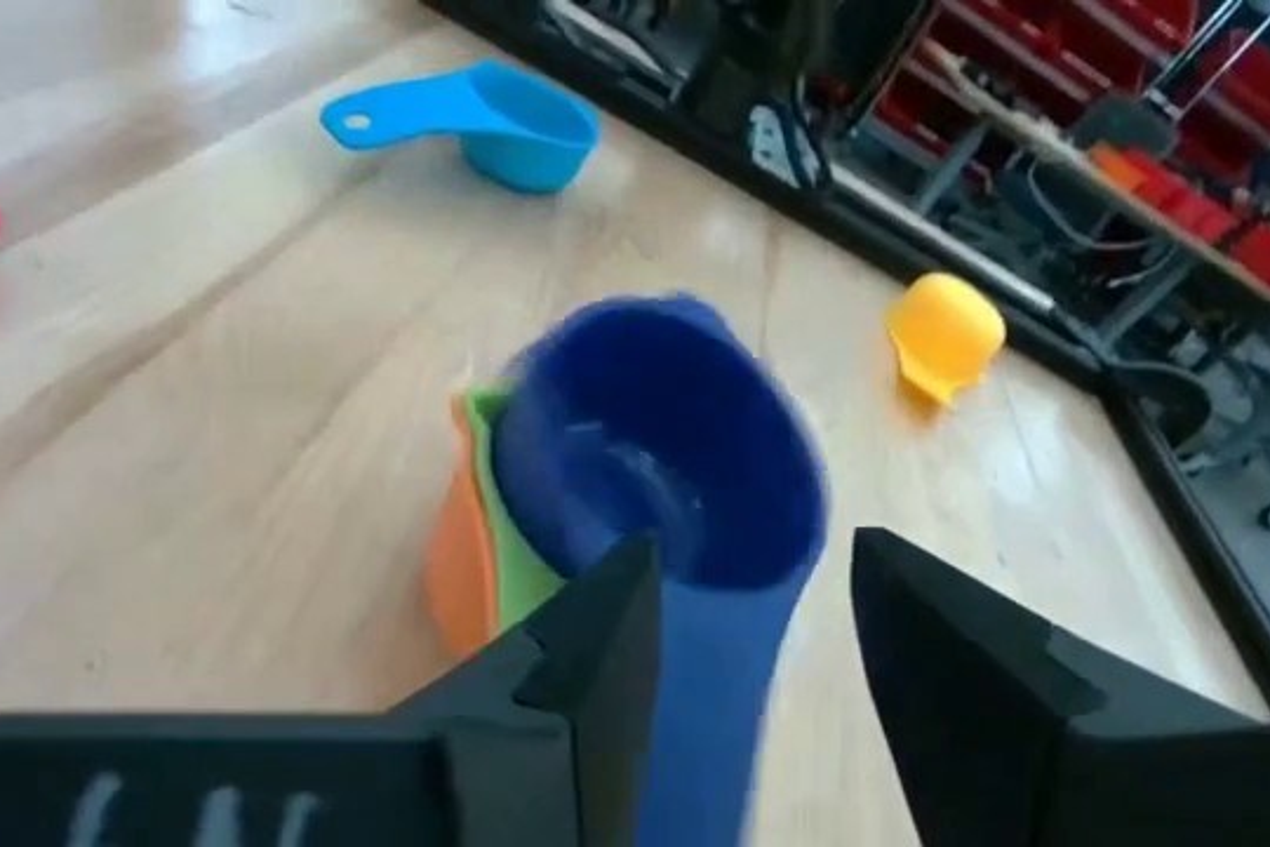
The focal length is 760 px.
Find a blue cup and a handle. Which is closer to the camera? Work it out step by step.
Blue cup: at (523, 125), depth ≈ 35.9 cm
Handle: at (391, 114), depth ≈ 29.7 cm
Depths: 29.7 < 35.9
Closer: handle
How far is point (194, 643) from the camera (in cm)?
15.8
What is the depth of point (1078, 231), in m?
3.210
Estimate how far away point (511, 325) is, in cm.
28.6
